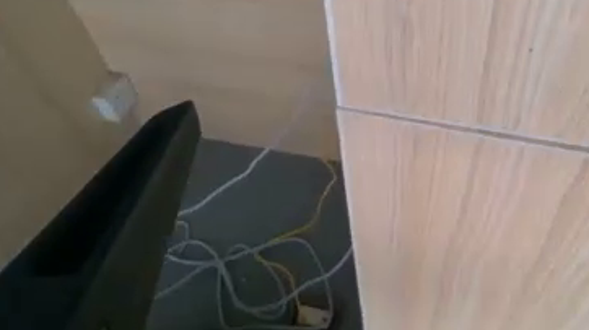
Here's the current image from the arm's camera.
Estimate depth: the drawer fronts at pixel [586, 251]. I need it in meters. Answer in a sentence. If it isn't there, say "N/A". The drawer fronts at pixel [586, 251] sit about 0.39 meters away.
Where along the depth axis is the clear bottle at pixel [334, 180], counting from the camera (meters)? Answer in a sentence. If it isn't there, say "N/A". N/A
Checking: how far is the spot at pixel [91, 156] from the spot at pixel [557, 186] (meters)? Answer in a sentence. It comes to 1.26 meters.
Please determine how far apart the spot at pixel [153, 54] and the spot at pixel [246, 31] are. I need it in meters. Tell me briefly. Somewhere around 0.28 meters.
